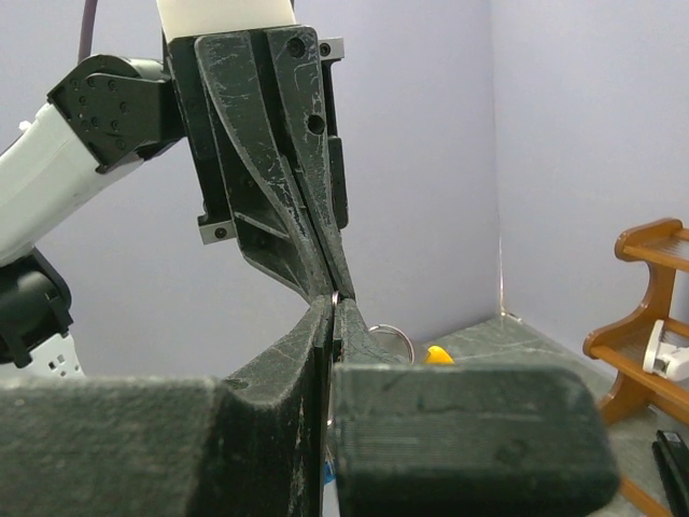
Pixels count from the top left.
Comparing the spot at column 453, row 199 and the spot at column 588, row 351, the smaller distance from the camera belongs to the spot at column 588, row 351.
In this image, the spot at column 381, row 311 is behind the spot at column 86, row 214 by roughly 24.2 centimetres.
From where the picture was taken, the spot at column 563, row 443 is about 3.1 centimetres away.
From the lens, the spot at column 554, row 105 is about 71.9 centimetres away.
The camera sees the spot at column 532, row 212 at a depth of 83.3 centimetres.
